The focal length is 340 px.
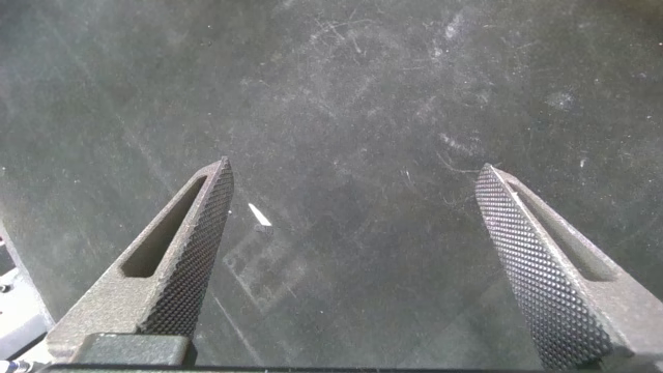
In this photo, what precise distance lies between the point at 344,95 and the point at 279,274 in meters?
0.130

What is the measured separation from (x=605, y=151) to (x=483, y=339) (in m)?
0.128

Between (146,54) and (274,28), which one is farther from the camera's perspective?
(146,54)

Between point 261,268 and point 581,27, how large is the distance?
0.829 ft

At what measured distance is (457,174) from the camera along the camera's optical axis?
0.682 feet

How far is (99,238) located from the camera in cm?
27.2

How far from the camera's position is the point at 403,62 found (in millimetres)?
225

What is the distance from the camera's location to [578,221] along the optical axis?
18.8 centimetres

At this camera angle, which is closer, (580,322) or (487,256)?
(580,322)

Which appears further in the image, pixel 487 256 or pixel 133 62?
pixel 133 62

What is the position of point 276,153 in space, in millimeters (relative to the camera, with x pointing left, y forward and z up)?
(38, 241, 26)

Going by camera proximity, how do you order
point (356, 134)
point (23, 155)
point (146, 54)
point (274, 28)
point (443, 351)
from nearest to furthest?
point (443, 351) < point (356, 134) < point (274, 28) < point (146, 54) < point (23, 155)

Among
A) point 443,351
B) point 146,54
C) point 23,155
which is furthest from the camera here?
point 23,155

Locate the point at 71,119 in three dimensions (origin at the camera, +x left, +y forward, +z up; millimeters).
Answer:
(228, 295, 63)

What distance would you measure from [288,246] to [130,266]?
0.146 metres

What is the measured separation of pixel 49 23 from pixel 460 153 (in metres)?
0.390

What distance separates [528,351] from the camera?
18.6cm

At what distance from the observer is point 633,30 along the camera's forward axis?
19.3 centimetres

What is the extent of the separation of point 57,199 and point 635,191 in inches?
16.49

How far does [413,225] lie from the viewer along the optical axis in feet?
0.691

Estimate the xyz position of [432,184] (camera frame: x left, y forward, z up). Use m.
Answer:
(-0.065, 0.211, 0.003)

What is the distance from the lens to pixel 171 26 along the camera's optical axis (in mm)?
281

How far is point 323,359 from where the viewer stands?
21.4 cm
